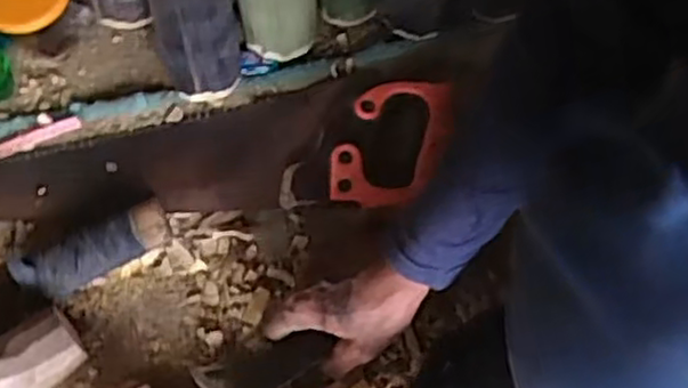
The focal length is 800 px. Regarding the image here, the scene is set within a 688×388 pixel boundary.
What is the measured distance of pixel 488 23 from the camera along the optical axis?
27.78 inches

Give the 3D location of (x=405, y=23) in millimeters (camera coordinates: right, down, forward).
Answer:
(54, -150, 705)

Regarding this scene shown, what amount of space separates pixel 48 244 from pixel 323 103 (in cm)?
26.3

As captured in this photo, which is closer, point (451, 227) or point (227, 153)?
point (451, 227)

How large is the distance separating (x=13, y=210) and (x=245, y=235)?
0.20 metres

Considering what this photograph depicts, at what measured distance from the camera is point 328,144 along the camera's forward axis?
689mm

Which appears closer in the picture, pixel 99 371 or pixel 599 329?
pixel 599 329

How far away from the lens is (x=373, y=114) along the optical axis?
69.0 centimetres

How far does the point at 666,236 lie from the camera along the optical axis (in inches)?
6.89

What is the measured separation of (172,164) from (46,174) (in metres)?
0.11

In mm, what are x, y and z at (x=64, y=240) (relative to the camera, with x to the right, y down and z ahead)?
(-228, 38, 646)

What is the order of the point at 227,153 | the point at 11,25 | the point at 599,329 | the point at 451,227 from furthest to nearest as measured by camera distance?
the point at 227,153 → the point at 11,25 → the point at 451,227 → the point at 599,329

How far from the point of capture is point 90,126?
692 millimetres

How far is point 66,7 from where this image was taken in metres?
0.64

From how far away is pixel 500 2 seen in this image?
690 mm

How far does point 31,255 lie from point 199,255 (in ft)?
0.44

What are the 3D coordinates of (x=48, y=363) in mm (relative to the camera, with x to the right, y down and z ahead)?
(-223, 128, 598)

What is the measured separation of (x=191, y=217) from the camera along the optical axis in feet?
2.21

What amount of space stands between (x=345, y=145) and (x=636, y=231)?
504mm

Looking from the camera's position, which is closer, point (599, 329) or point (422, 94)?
point (599, 329)

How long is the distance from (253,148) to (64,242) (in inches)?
6.90

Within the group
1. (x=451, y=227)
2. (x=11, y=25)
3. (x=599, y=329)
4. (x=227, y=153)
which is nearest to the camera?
(x=599, y=329)

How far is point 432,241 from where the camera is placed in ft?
1.83
